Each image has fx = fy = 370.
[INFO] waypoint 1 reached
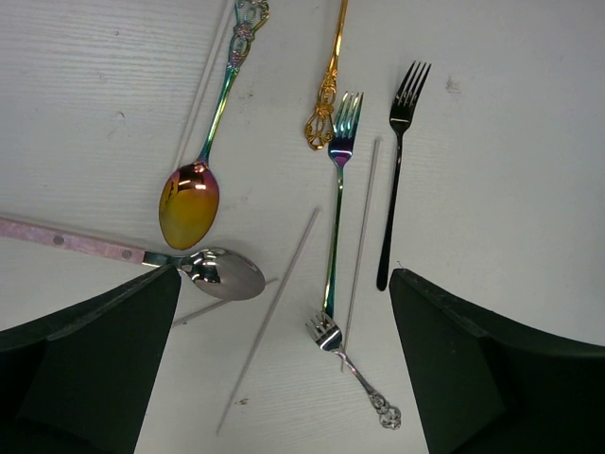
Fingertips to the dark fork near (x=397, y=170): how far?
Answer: Around 9.0 inches.
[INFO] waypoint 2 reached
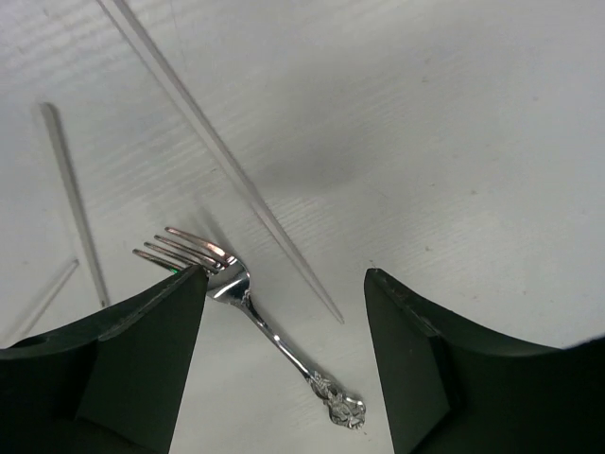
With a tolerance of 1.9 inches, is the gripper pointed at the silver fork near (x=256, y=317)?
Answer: No.
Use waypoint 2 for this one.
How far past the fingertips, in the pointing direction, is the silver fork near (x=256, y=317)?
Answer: Around 0.6 inches.
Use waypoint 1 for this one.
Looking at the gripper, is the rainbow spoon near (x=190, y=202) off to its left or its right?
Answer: Left.
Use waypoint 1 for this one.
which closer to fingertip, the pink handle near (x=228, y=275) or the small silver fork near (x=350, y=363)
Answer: The pink handle.
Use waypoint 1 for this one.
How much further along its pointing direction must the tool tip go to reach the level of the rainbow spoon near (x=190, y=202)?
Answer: Around 4.2 inches.
